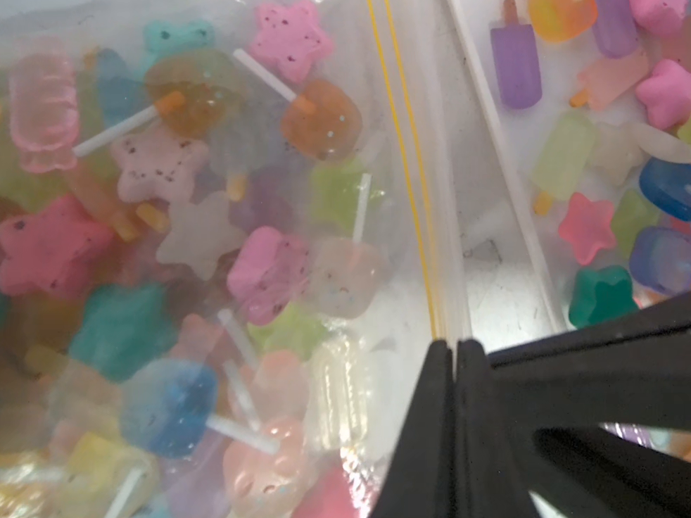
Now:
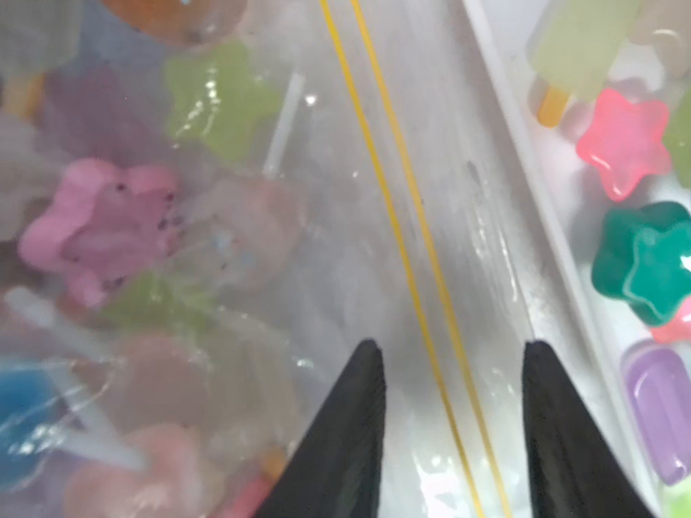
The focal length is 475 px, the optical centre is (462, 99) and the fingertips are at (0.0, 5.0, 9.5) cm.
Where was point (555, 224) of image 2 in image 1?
[545, 279]
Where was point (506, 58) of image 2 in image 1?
[517, 174]
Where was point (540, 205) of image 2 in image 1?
[536, 267]
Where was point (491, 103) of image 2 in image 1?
[507, 201]
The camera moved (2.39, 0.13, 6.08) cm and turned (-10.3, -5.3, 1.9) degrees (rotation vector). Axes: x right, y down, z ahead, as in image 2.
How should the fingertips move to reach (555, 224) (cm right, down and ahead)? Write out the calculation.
Match in image 1: (545, 279)
Lens distortion: small, but non-square pixels can throw off triangulation
Depth ≈ 9.6 cm
Right of the camera = (x - centre x) · depth / focal length = (555 - 462) · 9.6 / 475 = 1.9 cm
Down from the camera = (y - centre y) · depth / focal length = (224 - 99) · 9.6 / 475 = 2.5 cm
From the fingertips = (right, down, depth) - fingertips = (1.9, 2.5, 9.6) - (0.0, 5.0, 9.5) = (1.9, -2.5, 0.1) cm
Between the fingers? no
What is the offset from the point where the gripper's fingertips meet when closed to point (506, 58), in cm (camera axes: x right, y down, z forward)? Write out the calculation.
Match in image 1: (517, 174)
Lens distortion: small
Without the rotation = (517, 174) rotated by (10.3, 5.3, -1.9) degrees = (562, 86)
Disparity in x = 562 - 506 = 56 px
Pixels from centre = 562 - 462 = 100 px
Depth = (focal length · move right - pixels from centre · move ahead) / disparity = (475 · 2.39 - 100 · 6.08) / 56 = (1135.25 - 608) / 56 = 527.25 / 56 = 9.4 cm
Right of the camera = (x - centre x) · depth / focal length = (506 - 462) · 9.4 / 475 = 0.9 cm
Down from the camera = (y - centre y) · depth / focal length = (58 - 99) · 9.4 / 475 = -0.8 cm
From the fingertips = (right, down, depth) - fingertips = (0.9, -0.8, 9.4) - (0.0, 5.0, 9.5) = (0.9, -5.8, -0.1) cm
Between the fingers? no
